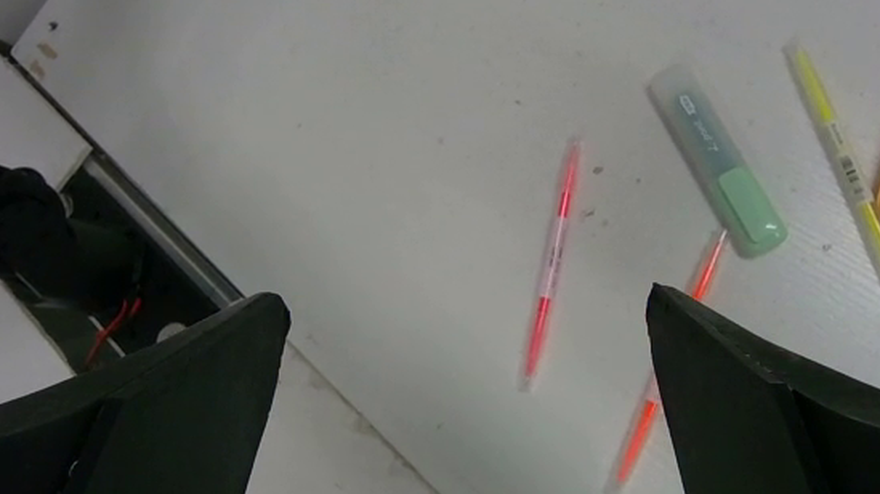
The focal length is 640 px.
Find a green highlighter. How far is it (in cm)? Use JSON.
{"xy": [717, 162], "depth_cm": 34.4}
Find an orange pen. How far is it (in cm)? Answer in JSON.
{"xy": [638, 437], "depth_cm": 33.5}
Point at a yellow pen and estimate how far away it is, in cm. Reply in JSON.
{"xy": [850, 174], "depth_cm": 32.6}
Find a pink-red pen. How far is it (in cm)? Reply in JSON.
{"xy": [552, 259], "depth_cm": 37.2}
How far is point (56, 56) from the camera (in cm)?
56.3
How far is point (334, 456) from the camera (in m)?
0.390
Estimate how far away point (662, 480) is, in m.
0.329
